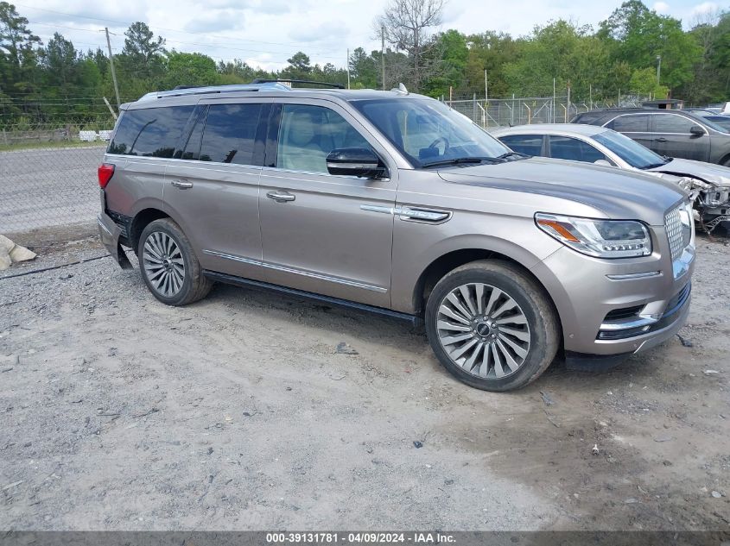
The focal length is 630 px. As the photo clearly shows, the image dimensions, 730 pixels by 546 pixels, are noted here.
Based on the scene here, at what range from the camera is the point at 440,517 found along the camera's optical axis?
3.08 m

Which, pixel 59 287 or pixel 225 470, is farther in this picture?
pixel 59 287

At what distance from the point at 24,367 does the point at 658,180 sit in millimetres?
5094

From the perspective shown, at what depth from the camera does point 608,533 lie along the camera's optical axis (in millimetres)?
2941

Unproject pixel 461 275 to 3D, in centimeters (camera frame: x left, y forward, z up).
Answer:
(-65, 424, -2)

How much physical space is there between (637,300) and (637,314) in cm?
13

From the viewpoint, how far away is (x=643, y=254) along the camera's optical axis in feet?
12.8

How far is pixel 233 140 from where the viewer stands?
5508mm

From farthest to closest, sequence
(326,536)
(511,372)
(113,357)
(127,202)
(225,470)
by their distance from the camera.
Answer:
1. (127,202)
2. (113,357)
3. (511,372)
4. (225,470)
5. (326,536)

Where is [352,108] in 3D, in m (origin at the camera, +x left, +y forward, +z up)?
(0.10, 4.82, 1.26)

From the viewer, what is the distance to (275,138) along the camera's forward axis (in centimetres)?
523

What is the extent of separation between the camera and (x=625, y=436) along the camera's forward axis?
12.4 feet

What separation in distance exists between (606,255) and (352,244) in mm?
1799

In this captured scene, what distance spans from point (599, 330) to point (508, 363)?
63cm

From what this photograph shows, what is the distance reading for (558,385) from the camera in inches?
176

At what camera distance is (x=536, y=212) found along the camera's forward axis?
395 cm

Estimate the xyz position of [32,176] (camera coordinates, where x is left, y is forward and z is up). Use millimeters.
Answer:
(10147, 19312, 2952)

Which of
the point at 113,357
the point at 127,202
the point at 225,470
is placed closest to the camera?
the point at 225,470

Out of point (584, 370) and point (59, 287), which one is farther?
point (59, 287)

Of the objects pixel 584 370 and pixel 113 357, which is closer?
pixel 584 370

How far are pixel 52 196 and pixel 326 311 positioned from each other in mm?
10709

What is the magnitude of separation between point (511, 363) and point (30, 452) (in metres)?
3.02

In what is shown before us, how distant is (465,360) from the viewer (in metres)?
4.39
